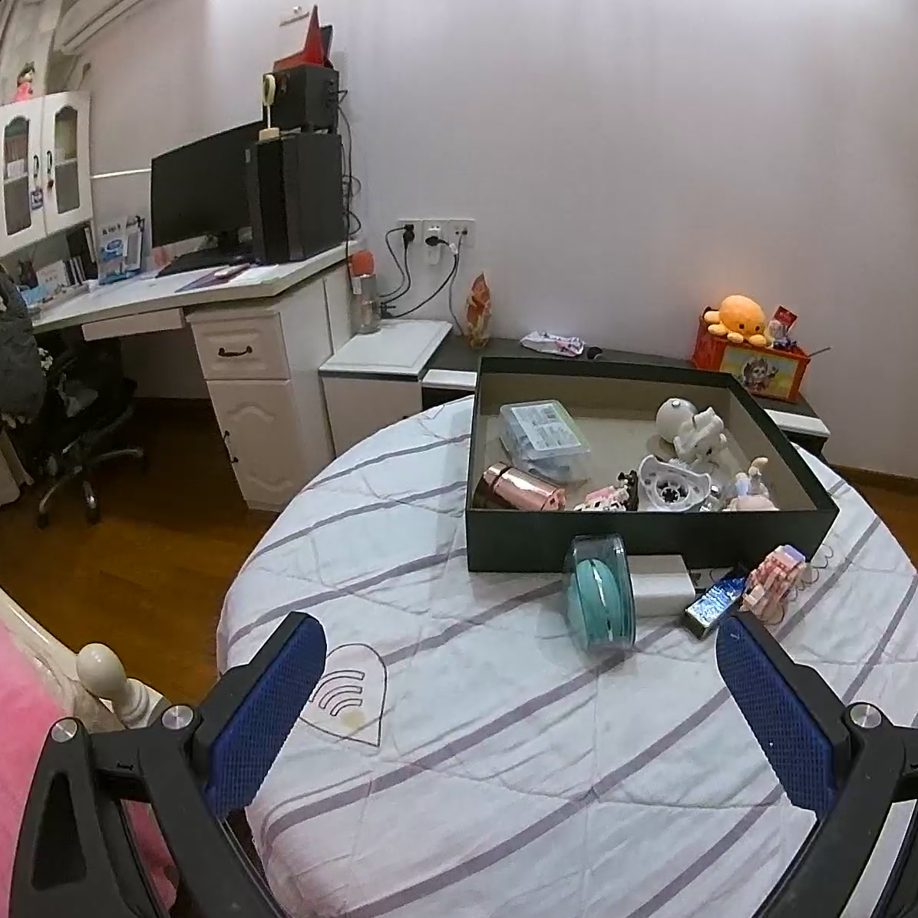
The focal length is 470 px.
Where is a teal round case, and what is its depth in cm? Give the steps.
Location: (599, 604)
Edges: (596, 536), (602, 654)
Span in the image = sqrt((602 - 596)^2 + (654 - 536)^2) = 118 px
Real span ≈ 7.0 cm
Depth = focal length * real span / span in the image = 470 * 7.0 / 118 = 27.9 cm
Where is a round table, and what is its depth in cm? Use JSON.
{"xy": [529, 780], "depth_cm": 20.1}
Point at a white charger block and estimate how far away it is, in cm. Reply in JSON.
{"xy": [659, 585], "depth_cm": 28.8}
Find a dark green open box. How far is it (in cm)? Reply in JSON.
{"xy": [652, 539], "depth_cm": 30.2}
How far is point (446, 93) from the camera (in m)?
1.044
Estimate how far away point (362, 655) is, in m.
0.253
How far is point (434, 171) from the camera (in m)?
1.202
